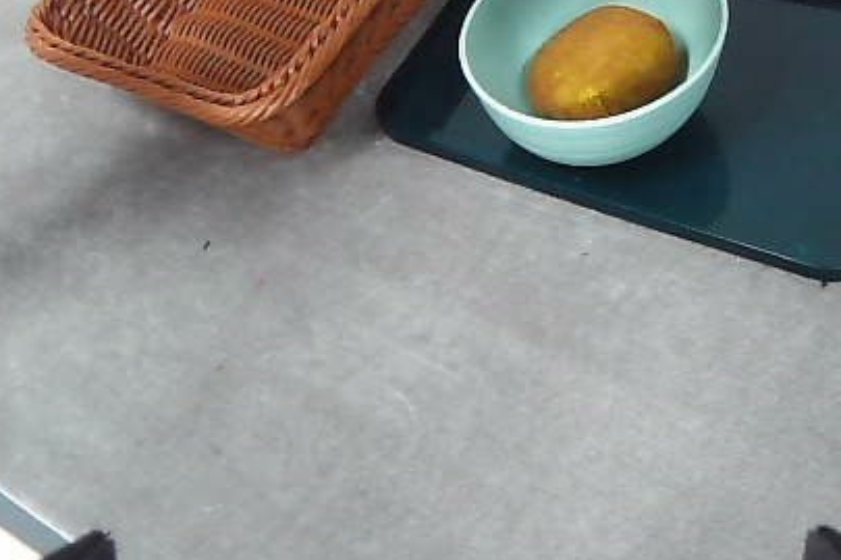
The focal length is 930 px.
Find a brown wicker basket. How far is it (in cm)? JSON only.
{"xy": [208, 5], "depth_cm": 57.5}
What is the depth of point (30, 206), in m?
0.534
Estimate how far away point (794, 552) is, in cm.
34.6
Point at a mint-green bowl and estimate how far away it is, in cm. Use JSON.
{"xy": [532, 1], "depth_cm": 45.7}
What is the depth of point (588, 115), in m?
0.418
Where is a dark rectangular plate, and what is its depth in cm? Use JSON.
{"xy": [800, 166], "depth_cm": 42.6}
